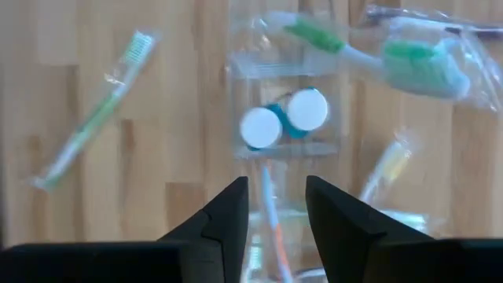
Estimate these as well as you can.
how much do we translate the arm in the plane normal to the approach direction to target the toothbrush at column 142, row 44
A. 11.7 cm to the left / 5.8 cm down
B. 11.7 cm to the right / 5.8 cm up
C. 11.7 cm to the left / 5.8 cm up
D. 11.7 cm to the right / 5.8 cm down
C.
Before grasping the white cap at column 261, row 128, what lateral and vertical alignment move is needed? Give it in cm.
0.8 cm to the left / 1.3 cm up
The white cap at column 261, row 128 is how far from the camera?
A. 13.9 cm
B. 7.1 cm
C. 54.1 cm
D. 27.4 cm
A.
Would moving the gripper 8.2 cm in its pointing direction leave it still before the toothbrush at column 142, row 44?
A. Yes
B. No
A.
